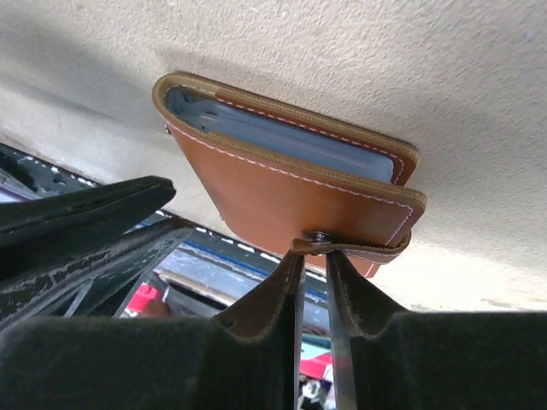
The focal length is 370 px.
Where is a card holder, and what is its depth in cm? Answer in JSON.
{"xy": [303, 175], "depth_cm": 9.8}
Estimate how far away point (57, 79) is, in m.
0.127
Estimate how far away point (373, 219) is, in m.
0.109
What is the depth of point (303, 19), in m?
0.068
